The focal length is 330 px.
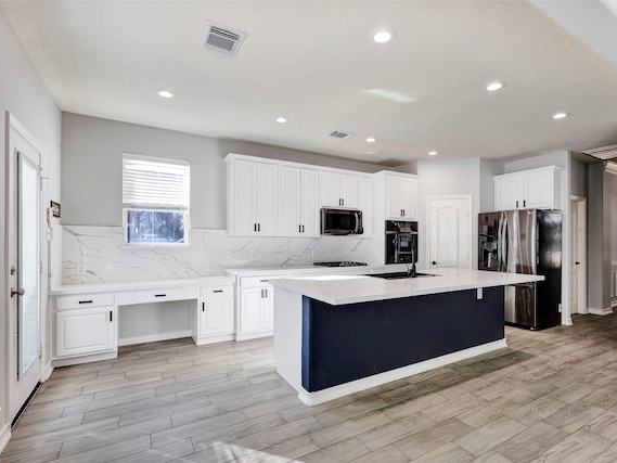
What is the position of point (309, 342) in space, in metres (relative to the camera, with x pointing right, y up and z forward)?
(0.01, -0.89, 2.65)

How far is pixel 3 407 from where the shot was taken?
2.24 metres

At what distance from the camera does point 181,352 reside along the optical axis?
12.7 feet

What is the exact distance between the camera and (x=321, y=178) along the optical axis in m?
5.18

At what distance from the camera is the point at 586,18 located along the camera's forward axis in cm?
174

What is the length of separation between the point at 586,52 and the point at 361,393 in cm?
320

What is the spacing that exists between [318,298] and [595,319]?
569cm

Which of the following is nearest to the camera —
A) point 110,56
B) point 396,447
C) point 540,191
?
point 396,447

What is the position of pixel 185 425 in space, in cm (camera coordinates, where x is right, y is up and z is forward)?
(-86, -138, 238)

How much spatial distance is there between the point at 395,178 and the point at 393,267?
1.53 meters

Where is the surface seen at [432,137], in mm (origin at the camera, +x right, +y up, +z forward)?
(1734, 1319, 4531)

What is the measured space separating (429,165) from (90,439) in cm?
577

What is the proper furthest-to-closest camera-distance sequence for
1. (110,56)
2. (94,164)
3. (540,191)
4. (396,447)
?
(540,191)
(94,164)
(110,56)
(396,447)

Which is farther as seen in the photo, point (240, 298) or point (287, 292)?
point (240, 298)

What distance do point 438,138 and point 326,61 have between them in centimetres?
259

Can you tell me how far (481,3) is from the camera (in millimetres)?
1934

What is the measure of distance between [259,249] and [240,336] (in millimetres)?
1312

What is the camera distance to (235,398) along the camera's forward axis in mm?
2763

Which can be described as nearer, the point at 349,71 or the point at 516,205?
the point at 349,71

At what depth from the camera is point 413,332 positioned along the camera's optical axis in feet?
10.6

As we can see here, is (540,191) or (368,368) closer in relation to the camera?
(368,368)

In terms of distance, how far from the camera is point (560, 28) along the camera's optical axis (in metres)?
2.13

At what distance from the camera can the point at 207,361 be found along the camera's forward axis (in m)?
3.59
